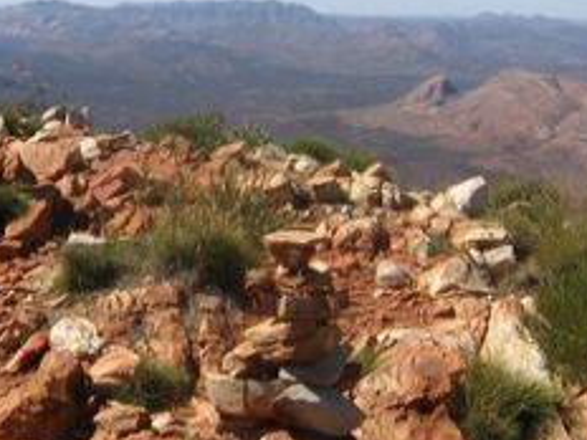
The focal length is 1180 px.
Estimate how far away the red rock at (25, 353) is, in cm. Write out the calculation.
Opposite edges: (47, 331), (7, 374)
Actual size ~ 33.7 cm
Apparent size = sqrt((47 - 7)**2 + (374 - 331)**2) = 59 px
Depth = focal length * actual size / apparent size = 1180 * 33.7 / 59 = 674.0 cm
